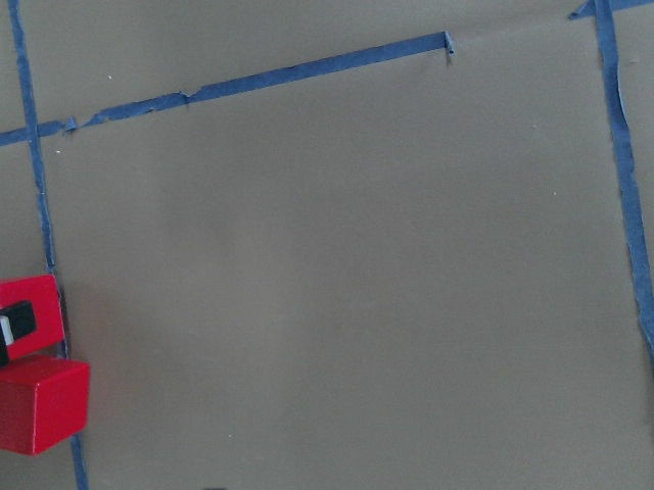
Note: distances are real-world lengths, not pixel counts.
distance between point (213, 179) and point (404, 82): 14.4 cm
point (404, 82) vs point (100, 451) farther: point (100, 451)
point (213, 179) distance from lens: 33.0 cm
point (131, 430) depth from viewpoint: 34.6 cm
